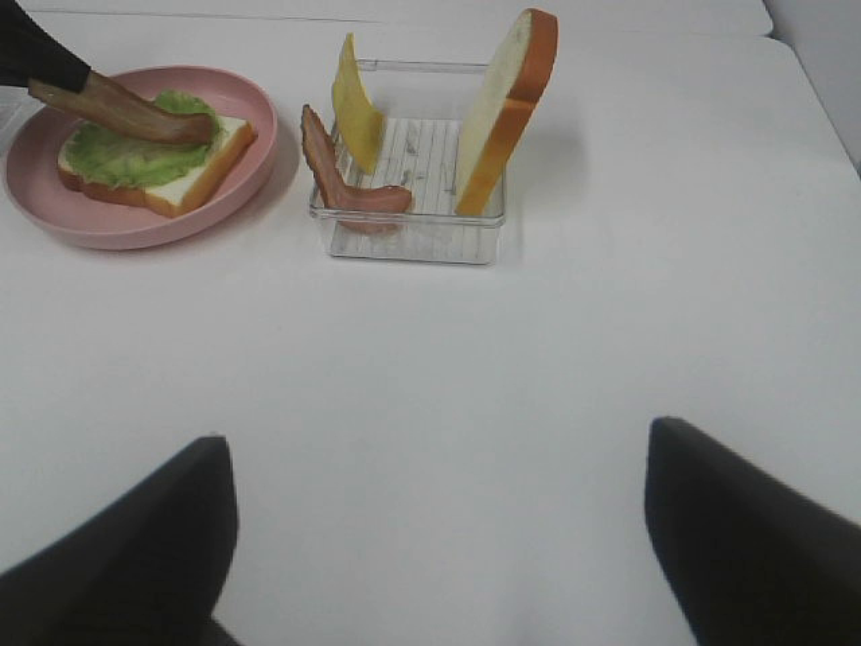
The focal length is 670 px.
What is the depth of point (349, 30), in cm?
68.9
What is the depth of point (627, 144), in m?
0.56
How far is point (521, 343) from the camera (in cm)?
43.3
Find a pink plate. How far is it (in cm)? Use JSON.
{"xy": [82, 221], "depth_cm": 50.1}
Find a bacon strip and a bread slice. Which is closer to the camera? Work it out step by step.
Bacon strip: at (105, 104), depth: about 48.4 cm
Bread slice: at (521, 63), depth: about 42.4 cm
Compare the depths: 42.4 < 48.4
Closer to the camera: bread slice
